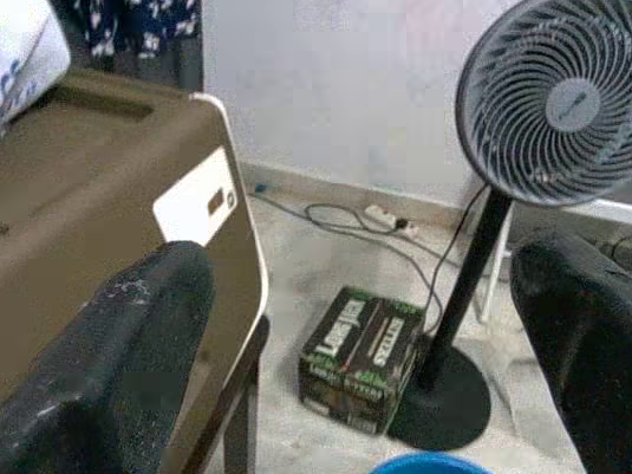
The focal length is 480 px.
1. checking depth order, point (6,362) or point (625,388) nearer the camera?
point (625,388)
2. If you measured straight from point (552,188) to point (546,259) with a ruler, what would you get? Answer in centimeters.
56.9
3. Nearer to camera: point (552,188), or point (546,259)?
point (546,259)
4. Depth estimate for point (500,135), please. Answer in centimeters.
59.0
5. Distance of point (316,423) from camera < 200cm?
yes
6. What's the z-distance of point (593,83) from the camera? Answer in centimeters.
54.5
7. what's the real distance point (625,388) to point (316,423)
Answer in centimeters.
93.5
